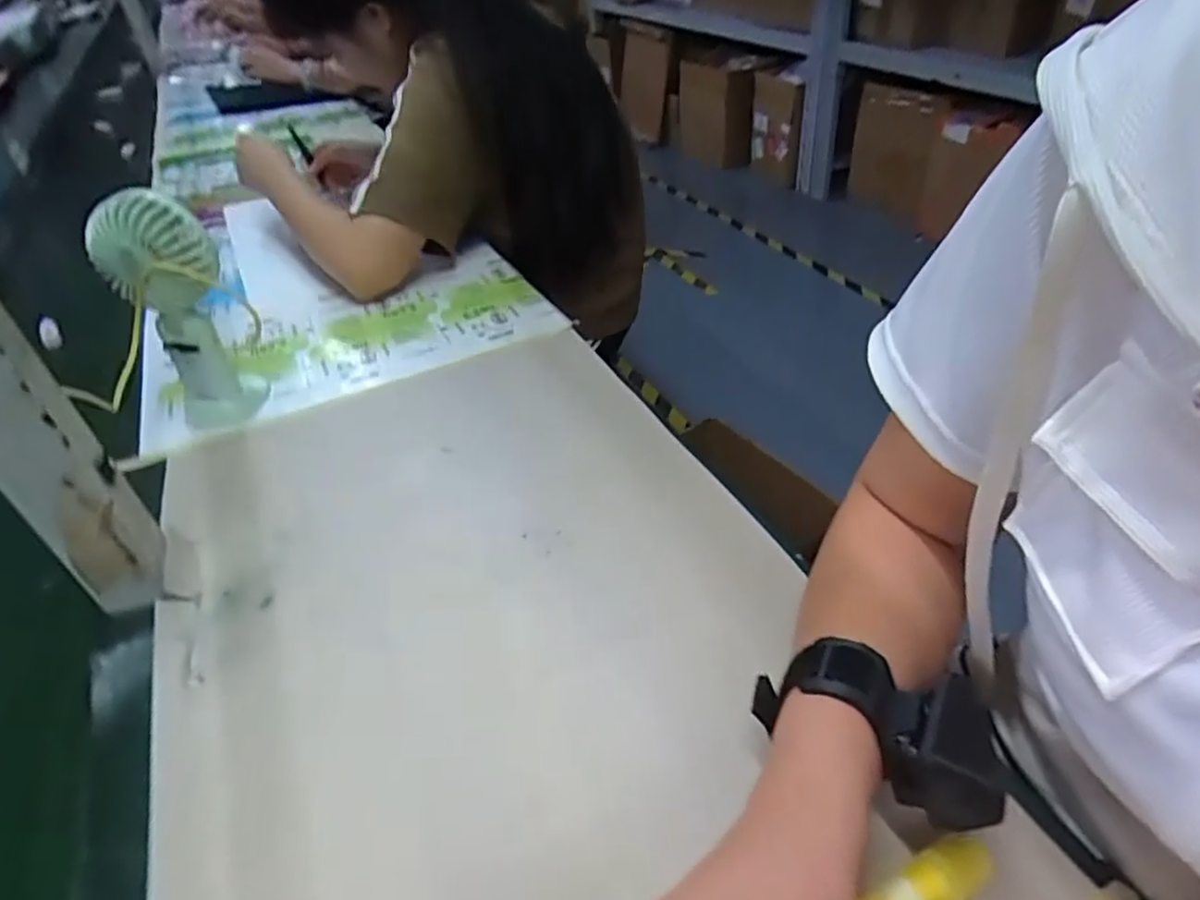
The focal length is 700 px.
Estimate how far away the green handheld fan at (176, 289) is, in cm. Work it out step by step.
Opposite edges: (115, 192), (251, 417)
Real size ≈ 21.1 cm
Apparent size = √((251 - 115)² + (417 - 192)²) = 263 px
Depth = focal length × real size / apparent size = 700 × 21.1 / 263 = 56.2 cm
